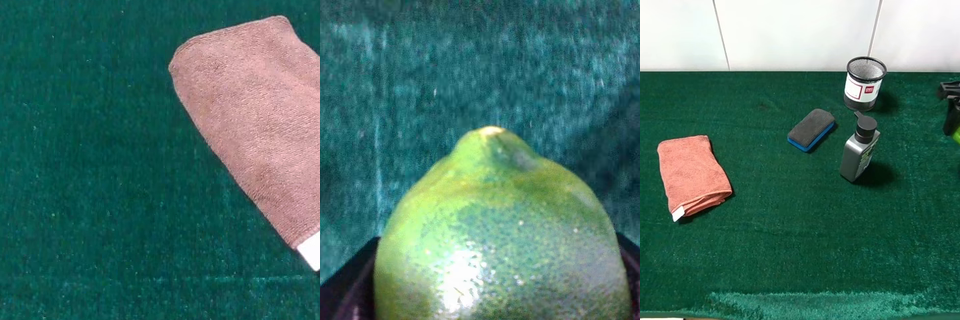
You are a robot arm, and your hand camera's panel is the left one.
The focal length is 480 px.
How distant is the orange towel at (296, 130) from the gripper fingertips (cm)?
26.7 centimetres.

